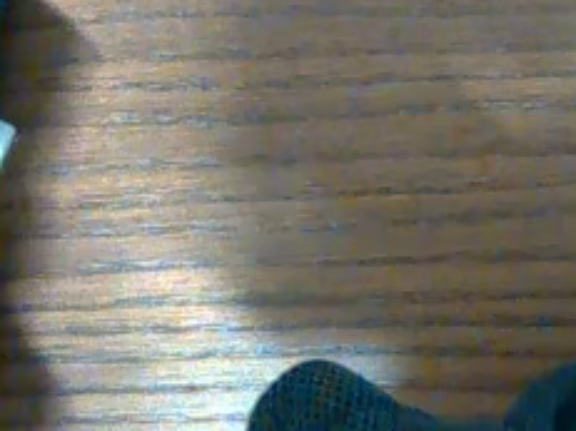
Where along the depth axis is pixel [240, 36], counting from the camera?
Answer:
14.6 cm.
how far away is pixel [240, 36] from pixel [58, 143]
Answer:
3.7 cm.
From this vantage point, how far off is pixel [105, 419]?
Answer:
15.6 cm.
Could you work out the distance between pixel [447, 150] and pixel [203, 53]?
Answer:
4.6 cm.
Quick one: depth of pixel [58, 143]?
Answer:
15.4 cm.
distance camera pixel [447, 150]
Answer:
14.0 cm.
